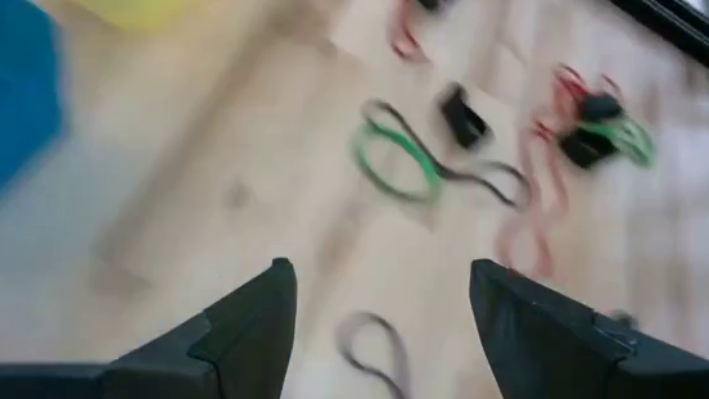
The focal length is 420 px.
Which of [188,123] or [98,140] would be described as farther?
[188,123]

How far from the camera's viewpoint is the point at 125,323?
202mm

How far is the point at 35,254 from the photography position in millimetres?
199

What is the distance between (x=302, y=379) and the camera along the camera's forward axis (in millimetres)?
222

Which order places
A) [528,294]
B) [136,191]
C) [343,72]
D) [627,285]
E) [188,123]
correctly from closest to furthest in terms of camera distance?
[528,294] < [136,191] < [188,123] < [343,72] < [627,285]

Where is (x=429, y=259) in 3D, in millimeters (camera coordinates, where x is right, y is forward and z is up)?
(51, 282, -41)

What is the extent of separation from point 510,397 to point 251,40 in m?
0.285

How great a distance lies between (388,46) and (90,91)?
222 millimetres

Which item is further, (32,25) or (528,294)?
(32,25)

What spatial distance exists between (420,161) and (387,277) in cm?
9.6

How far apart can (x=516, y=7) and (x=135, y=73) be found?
38.6 centimetres

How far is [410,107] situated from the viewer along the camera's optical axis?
0.330 meters

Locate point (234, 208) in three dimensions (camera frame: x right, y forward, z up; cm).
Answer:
(-7.1, 24.6, -0.5)

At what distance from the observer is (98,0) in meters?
0.262

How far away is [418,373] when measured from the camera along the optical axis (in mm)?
247

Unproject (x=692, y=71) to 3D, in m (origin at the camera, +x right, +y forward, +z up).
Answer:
(0.438, 0.542, 0.166)

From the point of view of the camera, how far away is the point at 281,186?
0.861ft

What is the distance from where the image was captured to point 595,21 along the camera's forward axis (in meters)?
0.497

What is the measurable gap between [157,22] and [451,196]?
236 millimetres

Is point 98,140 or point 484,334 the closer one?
point 484,334

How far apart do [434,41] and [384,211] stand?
18.2cm

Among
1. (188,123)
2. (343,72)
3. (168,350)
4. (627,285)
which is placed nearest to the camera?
(168,350)

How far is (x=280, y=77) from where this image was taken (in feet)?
0.969
